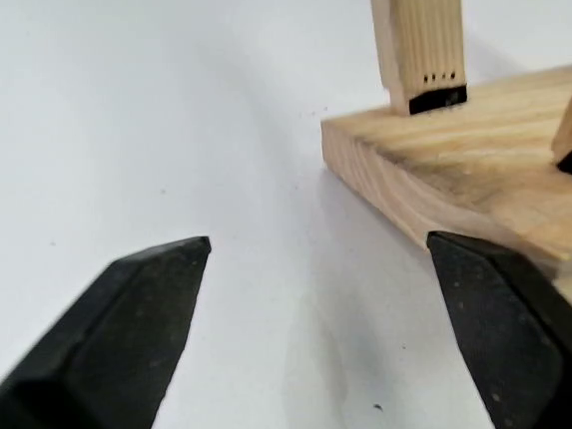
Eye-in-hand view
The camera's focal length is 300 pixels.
Prompt: Not the pixel distance, the real one: how far is the spot at pixel (408, 396) from the seat board near (486, 185)?
Response: around 96 millimetres

Prompt: Give me the depth of the seat board near (486, 185).
Response: around 92 millimetres

Prompt: Compute the depth of the spot at pixel (137, 305) in camera coordinates.
Response: around 63 millimetres

Prompt: What's the distance to the spot at pixel (262, 310) from the camera position?
Response: around 146 millimetres

Prompt: How much depth separates the spot at pixel (445, 223) from the spot at pixel (271, 136)?
Response: around 119 millimetres

